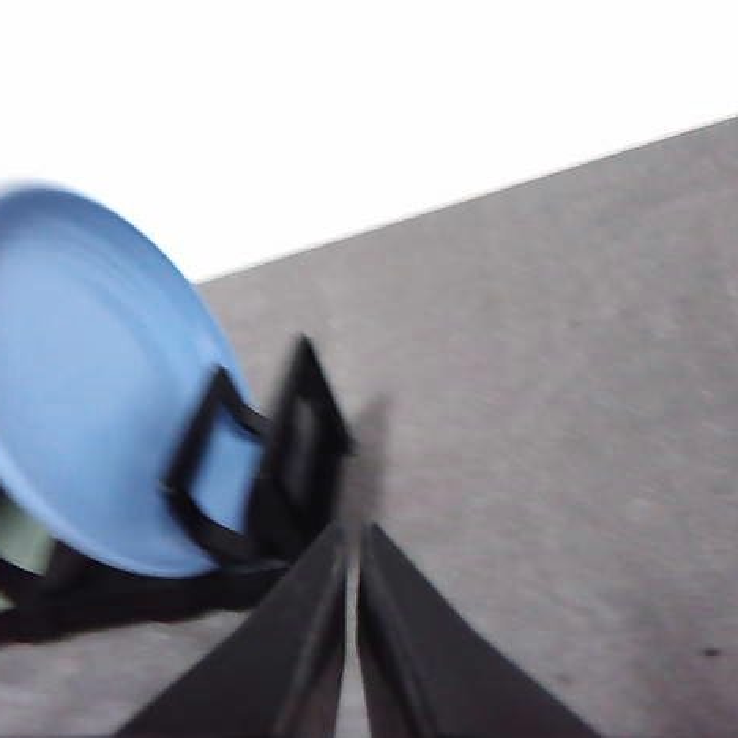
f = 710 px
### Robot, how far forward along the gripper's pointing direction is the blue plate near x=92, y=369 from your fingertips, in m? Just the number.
0.225

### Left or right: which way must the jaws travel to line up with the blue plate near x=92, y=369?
left

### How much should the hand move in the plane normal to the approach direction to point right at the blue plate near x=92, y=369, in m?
left by 0.127 and down by 0.052

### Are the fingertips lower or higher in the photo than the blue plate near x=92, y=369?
lower

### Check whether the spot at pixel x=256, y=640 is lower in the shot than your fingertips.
yes

